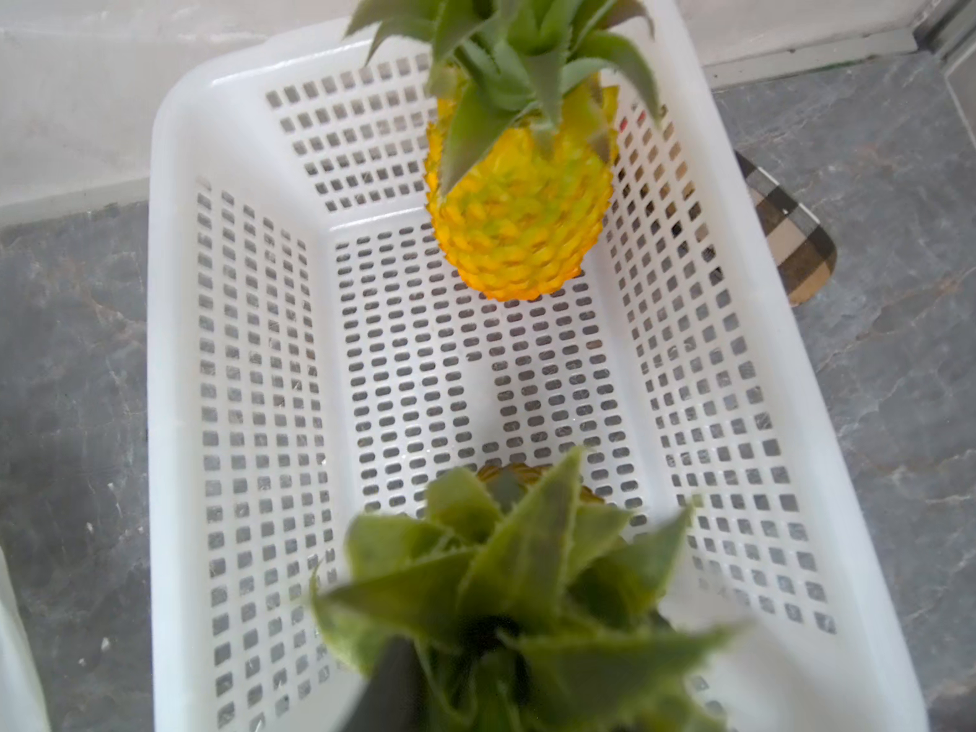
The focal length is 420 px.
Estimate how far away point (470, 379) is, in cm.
27.2
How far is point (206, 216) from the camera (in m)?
0.213
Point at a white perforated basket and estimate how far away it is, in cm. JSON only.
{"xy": [342, 375], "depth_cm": 27.8}
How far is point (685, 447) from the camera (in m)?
0.224
